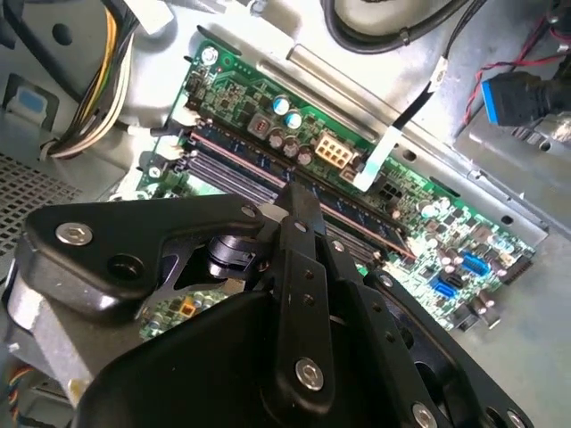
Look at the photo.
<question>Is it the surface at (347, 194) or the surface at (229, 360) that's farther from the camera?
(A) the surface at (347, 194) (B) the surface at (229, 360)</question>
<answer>A</answer>
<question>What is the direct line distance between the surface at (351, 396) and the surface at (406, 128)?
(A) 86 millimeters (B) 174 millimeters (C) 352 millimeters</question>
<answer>B</answer>
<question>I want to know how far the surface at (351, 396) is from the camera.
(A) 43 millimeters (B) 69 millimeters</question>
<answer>B</answer>
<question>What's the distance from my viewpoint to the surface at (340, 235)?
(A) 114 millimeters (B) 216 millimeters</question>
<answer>B</answer>
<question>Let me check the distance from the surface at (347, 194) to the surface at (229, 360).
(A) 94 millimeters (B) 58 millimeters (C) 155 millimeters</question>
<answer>C</answer>
